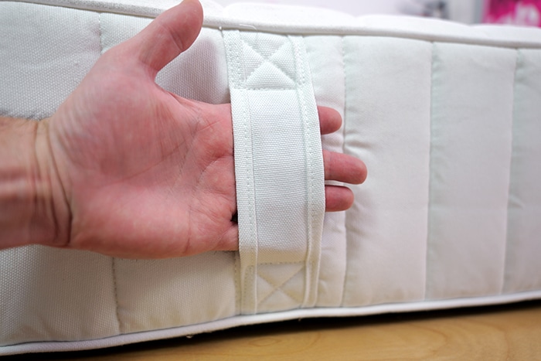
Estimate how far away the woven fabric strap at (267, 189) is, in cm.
21.1
